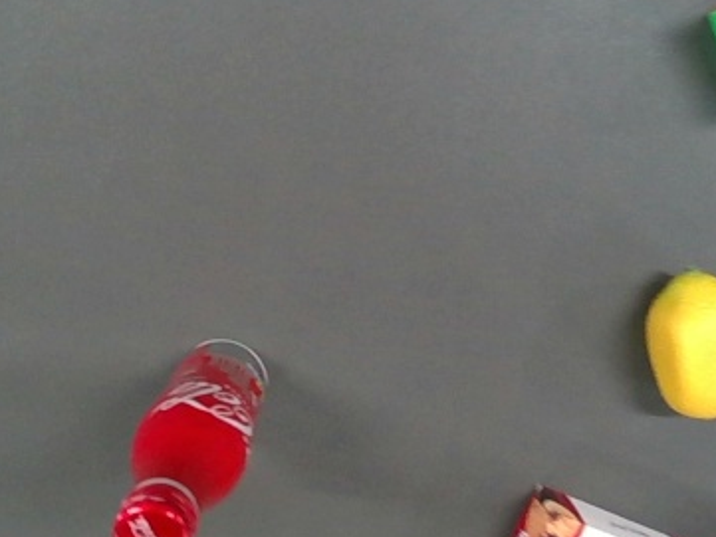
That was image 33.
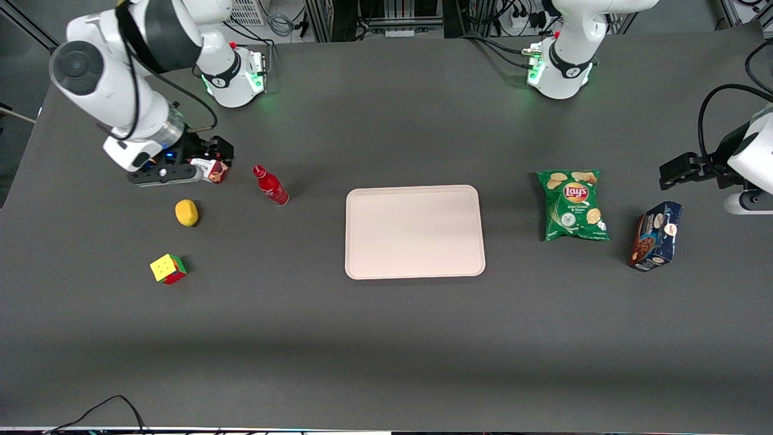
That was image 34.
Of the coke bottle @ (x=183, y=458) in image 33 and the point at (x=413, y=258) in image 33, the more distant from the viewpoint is the point at (x=413, y=258) in image 33.
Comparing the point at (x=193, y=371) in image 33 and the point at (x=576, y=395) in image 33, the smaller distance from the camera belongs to the point at (x=193, y=371) in image 33.
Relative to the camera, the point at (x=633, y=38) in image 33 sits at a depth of 16.9 in.
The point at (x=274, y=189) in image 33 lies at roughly 16.9 in from the camera.
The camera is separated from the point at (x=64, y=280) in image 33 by 16.9 in.
